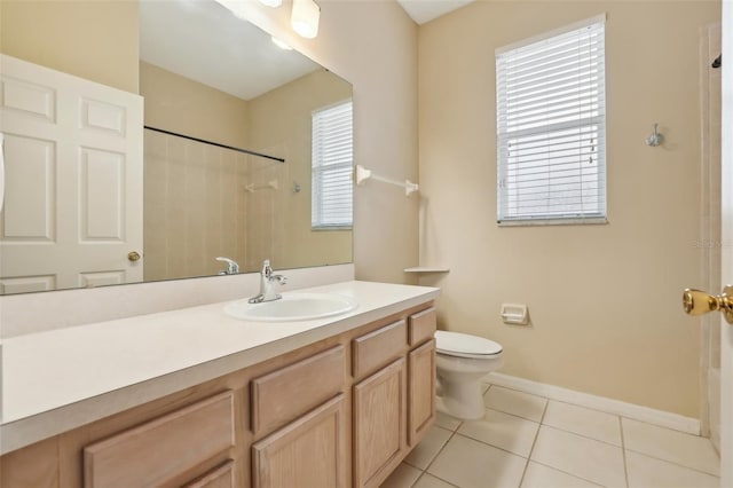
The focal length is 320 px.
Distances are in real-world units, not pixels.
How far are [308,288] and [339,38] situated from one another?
1439mm

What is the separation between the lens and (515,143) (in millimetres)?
2195

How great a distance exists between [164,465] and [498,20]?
288 centimetres

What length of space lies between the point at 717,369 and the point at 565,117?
1.55 metres

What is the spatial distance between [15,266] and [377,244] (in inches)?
64.5

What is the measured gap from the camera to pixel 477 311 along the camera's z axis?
2332 mm

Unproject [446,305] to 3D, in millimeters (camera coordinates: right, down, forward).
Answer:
(615, 473, 2469)

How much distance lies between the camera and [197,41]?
1.24 m

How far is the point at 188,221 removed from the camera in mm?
1191

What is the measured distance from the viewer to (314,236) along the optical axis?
1.70 metres

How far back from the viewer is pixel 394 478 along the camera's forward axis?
1415mm

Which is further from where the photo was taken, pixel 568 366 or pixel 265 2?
pixel 568 366

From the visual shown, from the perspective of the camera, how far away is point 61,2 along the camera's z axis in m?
0.89

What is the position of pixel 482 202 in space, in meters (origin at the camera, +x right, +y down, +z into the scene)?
(0.84, -0.30, 2.30)

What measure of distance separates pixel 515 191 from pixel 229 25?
1897mm

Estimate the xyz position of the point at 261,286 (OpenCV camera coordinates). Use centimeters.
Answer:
(-42, 17, 128)

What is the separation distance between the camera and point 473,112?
2342mm

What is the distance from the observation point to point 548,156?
82.1 inches

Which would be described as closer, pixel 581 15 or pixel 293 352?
pixel 293 352

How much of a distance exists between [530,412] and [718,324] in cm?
103

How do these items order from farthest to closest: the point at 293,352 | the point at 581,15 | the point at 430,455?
the point at 581,15, the point at 430,455, the point at 293,352

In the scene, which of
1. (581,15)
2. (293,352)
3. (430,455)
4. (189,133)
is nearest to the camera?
(293,352)
